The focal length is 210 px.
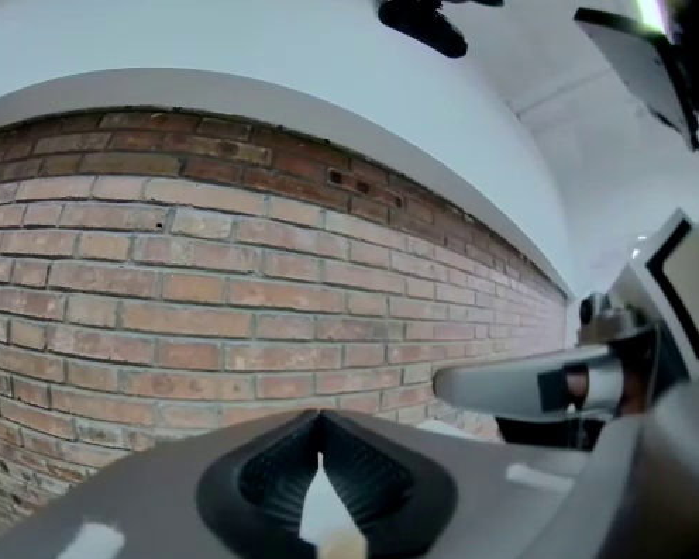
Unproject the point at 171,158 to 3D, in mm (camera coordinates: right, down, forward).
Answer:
(-325, -246, 296)

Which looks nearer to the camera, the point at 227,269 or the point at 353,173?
the point at 227,269

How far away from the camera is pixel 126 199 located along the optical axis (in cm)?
24.8

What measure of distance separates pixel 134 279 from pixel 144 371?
15.8cm

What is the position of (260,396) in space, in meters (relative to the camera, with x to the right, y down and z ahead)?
(-0.158, 0.213, 0.327)

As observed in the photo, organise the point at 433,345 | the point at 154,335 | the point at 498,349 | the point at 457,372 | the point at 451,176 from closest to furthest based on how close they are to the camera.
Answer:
the point at 457,372
the point at 154,335
the point at 451,176
the point at 433,345
the point at 498,349

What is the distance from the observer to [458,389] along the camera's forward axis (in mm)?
105

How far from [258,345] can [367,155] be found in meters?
0.48

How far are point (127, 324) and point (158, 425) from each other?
188 mm

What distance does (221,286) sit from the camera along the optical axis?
1.064 feet

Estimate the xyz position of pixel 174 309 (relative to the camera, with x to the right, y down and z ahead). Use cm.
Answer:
(-28.7, 4.3, 27.6)

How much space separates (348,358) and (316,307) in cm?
13.2

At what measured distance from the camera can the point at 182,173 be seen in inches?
12.07

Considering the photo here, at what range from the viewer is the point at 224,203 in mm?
345

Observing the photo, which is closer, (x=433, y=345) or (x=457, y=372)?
(x=457, y=372)

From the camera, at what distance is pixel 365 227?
50.3cm

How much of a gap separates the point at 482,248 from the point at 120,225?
3.524ft

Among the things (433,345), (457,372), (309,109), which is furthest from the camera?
(433,345)

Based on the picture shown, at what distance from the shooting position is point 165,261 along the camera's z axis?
27.9 centimetres

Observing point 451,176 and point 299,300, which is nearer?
point 299,300

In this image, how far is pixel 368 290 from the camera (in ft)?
1.58

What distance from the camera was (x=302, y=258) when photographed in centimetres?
41.0

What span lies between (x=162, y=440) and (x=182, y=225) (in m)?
0.39
